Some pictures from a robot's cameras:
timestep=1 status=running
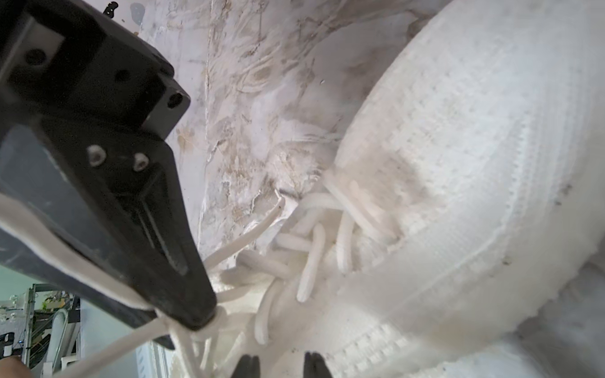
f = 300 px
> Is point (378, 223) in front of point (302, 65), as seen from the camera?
yes
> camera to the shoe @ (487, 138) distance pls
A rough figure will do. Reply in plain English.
From the viewpoint of this photo, the shoe @ (487, 138) is 91 mm away.
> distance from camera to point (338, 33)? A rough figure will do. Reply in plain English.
From the look of it, point (338, 33) is 192 mm from the camera.
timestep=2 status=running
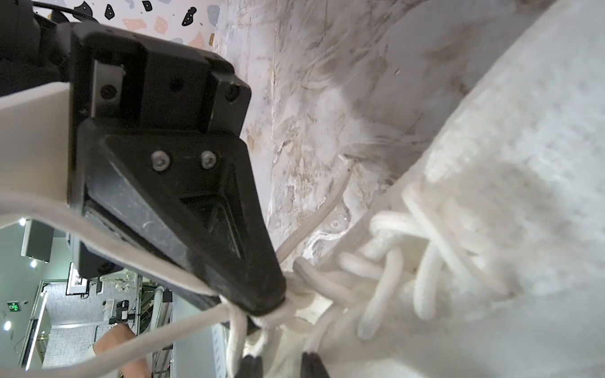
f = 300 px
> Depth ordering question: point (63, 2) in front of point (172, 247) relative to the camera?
no
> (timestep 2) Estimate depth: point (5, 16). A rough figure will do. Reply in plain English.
Seen from the camera, point (5, 16) lies at a depth of 124 mm.
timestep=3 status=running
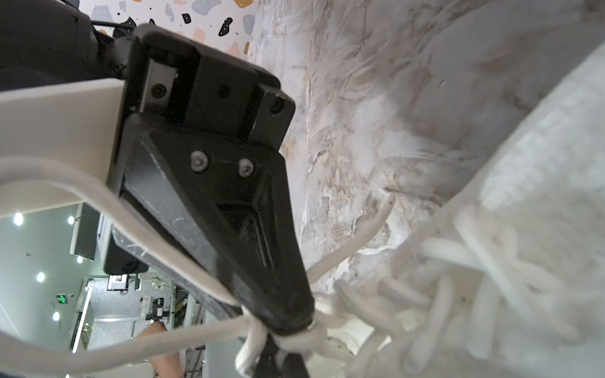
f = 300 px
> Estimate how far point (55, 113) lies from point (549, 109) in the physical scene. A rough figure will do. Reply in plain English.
The vector from point (549, 109) to point (55, 113) has a length of 137 mm.
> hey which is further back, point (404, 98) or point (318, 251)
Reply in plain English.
As for point (404, 98) and point (318, 251), the farther away is point (318, 251).
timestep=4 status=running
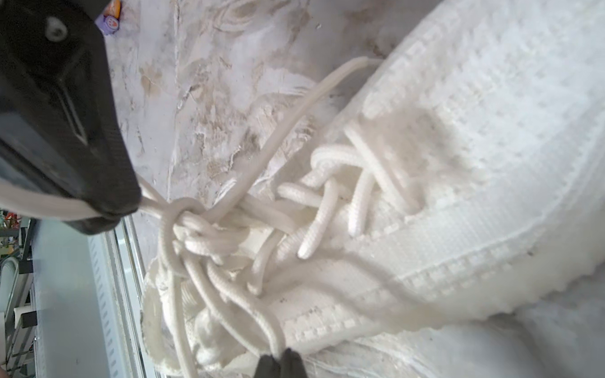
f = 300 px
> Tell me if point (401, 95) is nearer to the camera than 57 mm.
no
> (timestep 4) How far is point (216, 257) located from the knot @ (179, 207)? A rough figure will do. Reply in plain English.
Point (216, 257) and the knot @ (179, 207) are 20 mm apart.
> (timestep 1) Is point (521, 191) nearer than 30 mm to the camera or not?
no
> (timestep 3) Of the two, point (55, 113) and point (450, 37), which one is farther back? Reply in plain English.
Between point (55, 113) and point (450, 37), the greater distance from the camera belongs to point (450, 37).
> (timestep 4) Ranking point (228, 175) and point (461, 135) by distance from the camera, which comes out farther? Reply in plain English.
Of point (228, 175) and point (461, 135), the one farther from the camera is point (228, 175).
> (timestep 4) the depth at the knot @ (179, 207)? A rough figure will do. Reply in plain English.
The image puts the knot @ (179, 207) at a depth of 98 mm.
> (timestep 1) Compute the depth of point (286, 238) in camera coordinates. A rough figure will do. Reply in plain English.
Measured from the camera, point (286, 238) is 116 mm away.
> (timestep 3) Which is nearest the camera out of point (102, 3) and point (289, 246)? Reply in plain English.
Between point (289, 246) and point (102, 3), the nearer to the camera turns out to be point (289, 246).
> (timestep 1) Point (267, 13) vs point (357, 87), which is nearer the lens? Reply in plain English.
Measured from the camera, the closer of point (267, 13) and point (357, 87) is point (357, 87).
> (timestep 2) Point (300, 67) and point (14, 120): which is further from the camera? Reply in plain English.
Of point (300, 67) and point (14, 120), the more remote from the camera is point (300, 67).
